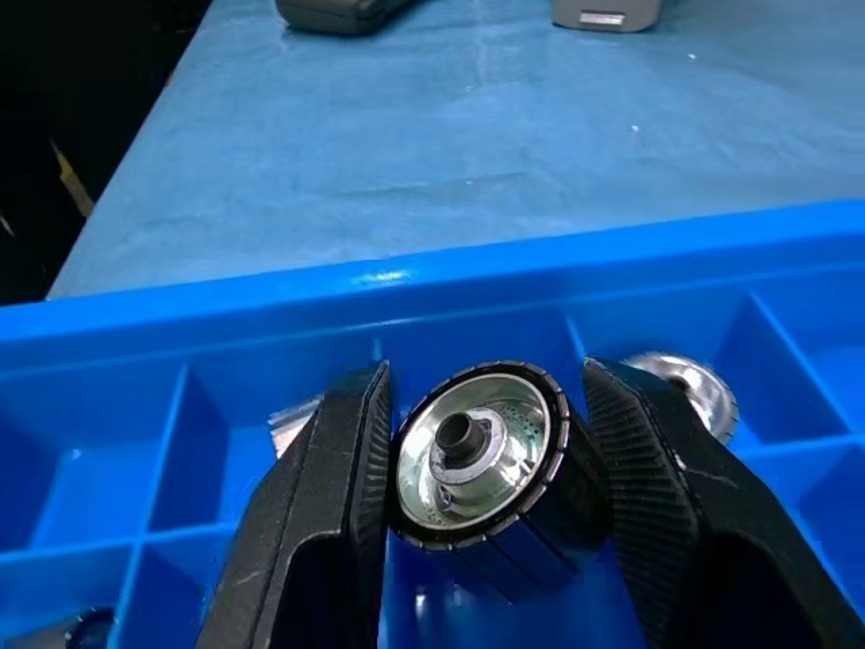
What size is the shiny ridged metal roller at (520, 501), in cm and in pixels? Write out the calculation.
Physical size ≈ 3.8 cm
Edge pixels: (421, 402), (584, 565)
Size in pixels = sqrt((584 - 421)^2 + (565 - 402)^2) = 231 px
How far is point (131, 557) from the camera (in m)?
0.115
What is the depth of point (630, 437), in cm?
7.8
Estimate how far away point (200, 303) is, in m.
0.131
